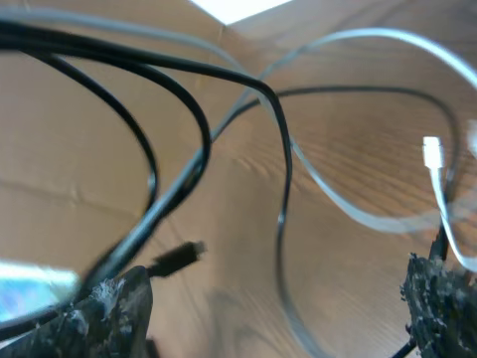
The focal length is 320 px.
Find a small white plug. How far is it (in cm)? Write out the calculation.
Location: (432, 148)
Edge pixels: (433, 136), (433, 168)
Span in the image = 168 - 136 = 32 px
Real span ~ 3.3 cm
Distance from the camera = focal length * real span / span in the image = 320 * 3.3 / 32 = 33.0 cm
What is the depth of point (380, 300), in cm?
30.5
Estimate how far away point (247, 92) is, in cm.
66.6
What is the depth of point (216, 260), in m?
0.55
